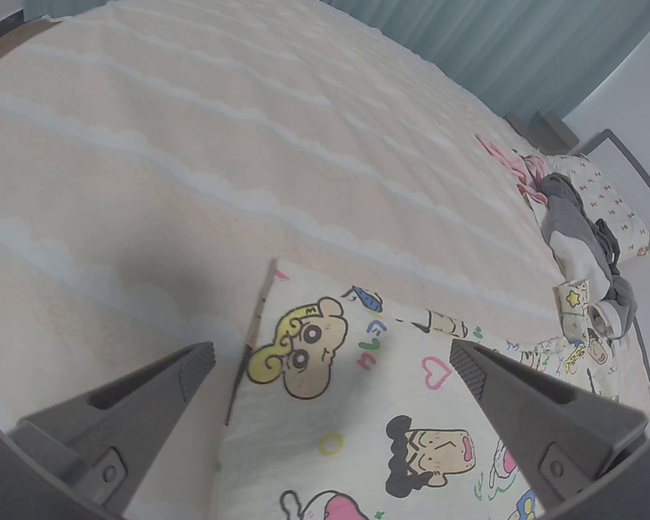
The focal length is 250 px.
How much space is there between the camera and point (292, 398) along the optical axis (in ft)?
0.336

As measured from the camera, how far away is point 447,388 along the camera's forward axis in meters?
0.134

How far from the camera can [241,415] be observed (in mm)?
91

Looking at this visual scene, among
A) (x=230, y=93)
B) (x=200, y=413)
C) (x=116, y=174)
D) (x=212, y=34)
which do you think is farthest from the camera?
(x=212, y=34)

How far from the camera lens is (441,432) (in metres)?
0.121

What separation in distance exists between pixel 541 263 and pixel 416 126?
27.6cm

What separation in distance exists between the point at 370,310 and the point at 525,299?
0.720 feet

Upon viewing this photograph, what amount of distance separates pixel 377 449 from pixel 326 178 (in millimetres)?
168

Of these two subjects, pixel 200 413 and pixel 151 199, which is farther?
pixel 151 199

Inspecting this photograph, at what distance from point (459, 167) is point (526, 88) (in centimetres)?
153.2

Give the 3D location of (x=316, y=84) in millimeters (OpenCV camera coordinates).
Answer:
(-10, -195, 240)

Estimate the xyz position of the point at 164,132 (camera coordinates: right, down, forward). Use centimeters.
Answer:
(-10.4, -7.9, 13.2)

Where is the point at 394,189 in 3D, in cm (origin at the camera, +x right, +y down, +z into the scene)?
(6.0, -6.0, 20.7)

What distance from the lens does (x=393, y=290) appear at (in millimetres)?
155

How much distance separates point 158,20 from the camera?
0.185 metres

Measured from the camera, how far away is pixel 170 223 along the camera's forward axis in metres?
0.112

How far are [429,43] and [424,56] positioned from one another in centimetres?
7.2

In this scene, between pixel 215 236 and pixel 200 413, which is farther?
pixel 215 236

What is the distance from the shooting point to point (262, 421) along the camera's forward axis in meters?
0.093

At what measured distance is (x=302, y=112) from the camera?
0.203 metres

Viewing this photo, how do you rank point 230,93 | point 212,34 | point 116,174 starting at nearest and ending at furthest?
point 116,174
point 230,93
point 212,34

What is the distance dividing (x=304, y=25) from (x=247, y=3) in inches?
4.88

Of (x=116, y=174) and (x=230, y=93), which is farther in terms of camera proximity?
(x=230, y=93)
